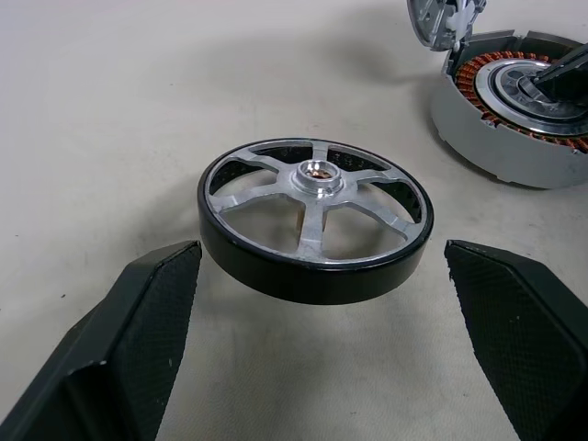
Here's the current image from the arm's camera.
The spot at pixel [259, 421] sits 10.6 centimetres from the camera.
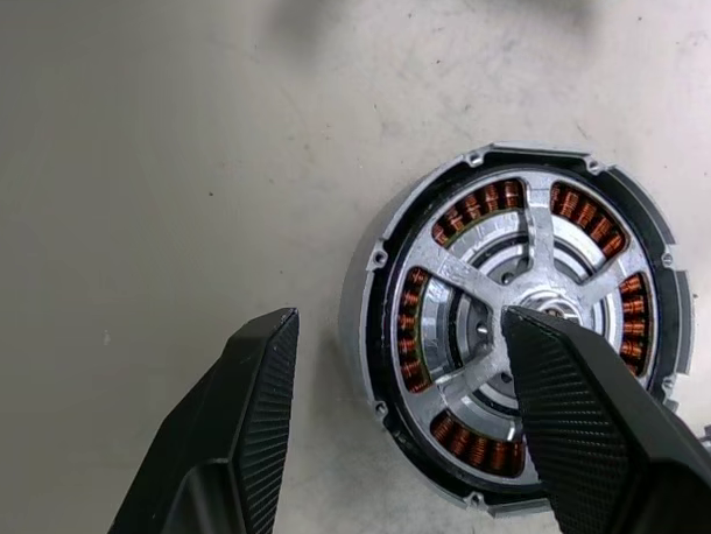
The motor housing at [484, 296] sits 11.3 centimetres from the camera.
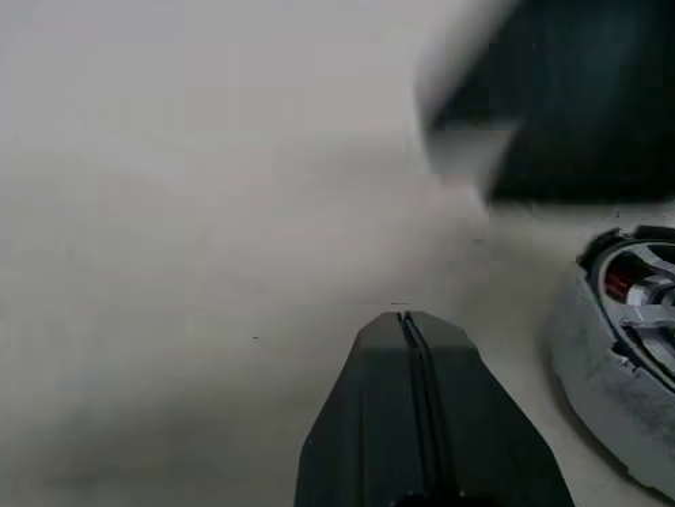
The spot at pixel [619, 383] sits 11.5 centimetres from the camera.
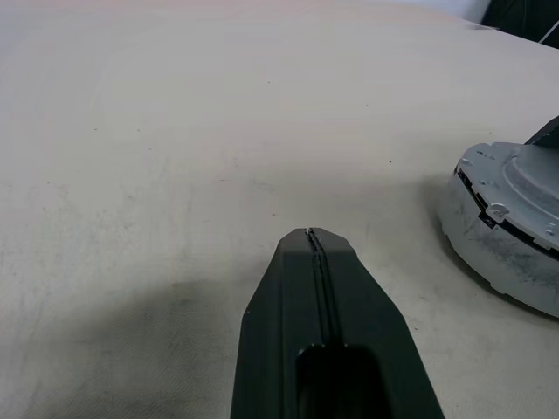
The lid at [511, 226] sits 13.1 centimetres from the camera.
